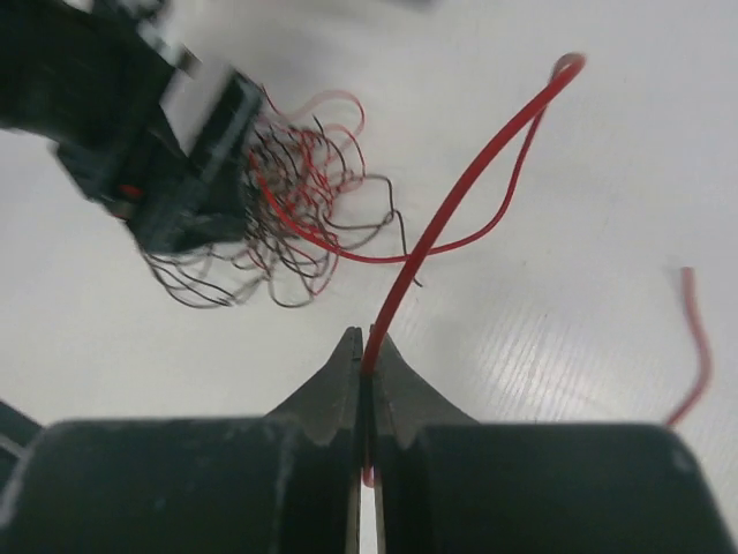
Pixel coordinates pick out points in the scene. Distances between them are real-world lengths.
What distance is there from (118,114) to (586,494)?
234 millimetres

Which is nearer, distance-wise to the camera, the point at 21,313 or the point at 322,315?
the point at 322,315

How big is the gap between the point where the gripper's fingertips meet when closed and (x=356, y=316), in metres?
0.17

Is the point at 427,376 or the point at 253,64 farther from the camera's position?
the point at 253,64

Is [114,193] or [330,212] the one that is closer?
[114,193]

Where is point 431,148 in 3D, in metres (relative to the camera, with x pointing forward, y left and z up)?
(0.330, -0.047, 0.097)

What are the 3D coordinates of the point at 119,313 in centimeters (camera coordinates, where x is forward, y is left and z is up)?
(35.3, 19.7, -2.6)

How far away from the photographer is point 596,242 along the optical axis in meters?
0.30

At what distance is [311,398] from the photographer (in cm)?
8.7

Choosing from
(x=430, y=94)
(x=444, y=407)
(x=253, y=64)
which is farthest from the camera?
(x=253, y=64)

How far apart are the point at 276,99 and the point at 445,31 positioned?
5.52 inches

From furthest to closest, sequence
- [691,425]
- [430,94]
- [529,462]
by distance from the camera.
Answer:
[430,94] → [691,425] → [529,462]

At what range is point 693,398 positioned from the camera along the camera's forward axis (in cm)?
28.5

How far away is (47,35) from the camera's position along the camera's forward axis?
172mm

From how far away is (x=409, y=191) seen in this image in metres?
0.33

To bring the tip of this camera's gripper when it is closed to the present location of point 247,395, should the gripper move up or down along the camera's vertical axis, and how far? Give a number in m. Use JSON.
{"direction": "down", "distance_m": 0.067}

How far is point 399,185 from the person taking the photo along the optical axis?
0.33 meters

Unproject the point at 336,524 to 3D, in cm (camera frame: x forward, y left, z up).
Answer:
(5.4, 0.4, -3.0)

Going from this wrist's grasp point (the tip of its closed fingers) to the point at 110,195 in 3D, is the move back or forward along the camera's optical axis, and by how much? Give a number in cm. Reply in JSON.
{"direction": "forward", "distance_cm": 7.0}

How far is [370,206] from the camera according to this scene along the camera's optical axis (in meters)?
0.33

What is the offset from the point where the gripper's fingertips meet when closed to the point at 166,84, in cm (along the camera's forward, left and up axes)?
(5.8, 9.2, 10.9)

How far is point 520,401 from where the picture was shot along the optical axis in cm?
30.1

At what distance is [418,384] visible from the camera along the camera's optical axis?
0.309 feet

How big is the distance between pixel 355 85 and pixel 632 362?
280 mm

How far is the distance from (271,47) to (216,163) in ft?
0.61

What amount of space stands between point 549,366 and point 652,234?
11.3cm

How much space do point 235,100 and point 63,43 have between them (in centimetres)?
6.8
